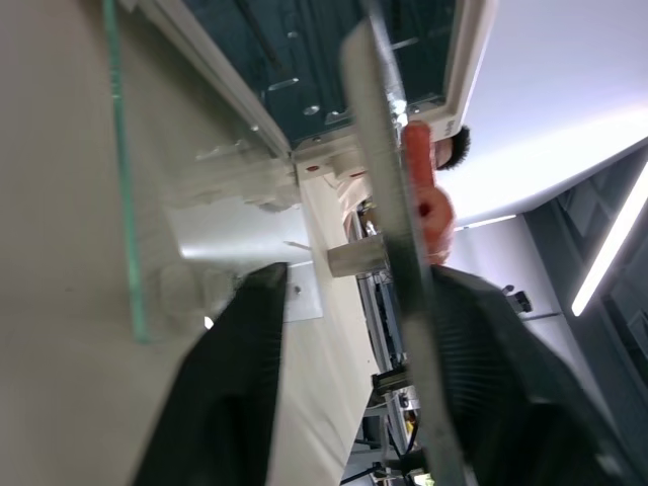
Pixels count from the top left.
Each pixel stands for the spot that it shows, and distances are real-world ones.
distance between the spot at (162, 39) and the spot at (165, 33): 0.007 m
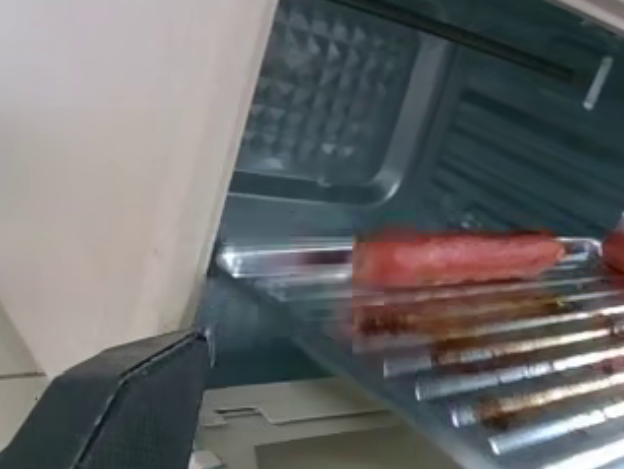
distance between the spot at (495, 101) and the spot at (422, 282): 0.230 m
